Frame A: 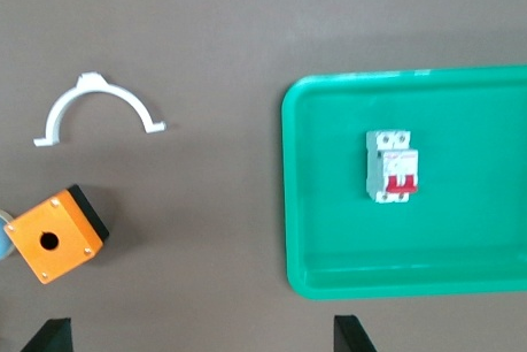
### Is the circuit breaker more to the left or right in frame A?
right

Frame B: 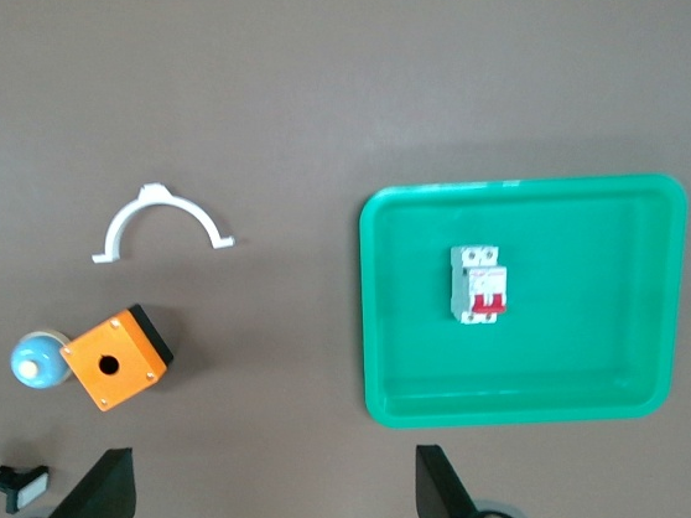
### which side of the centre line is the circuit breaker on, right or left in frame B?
right

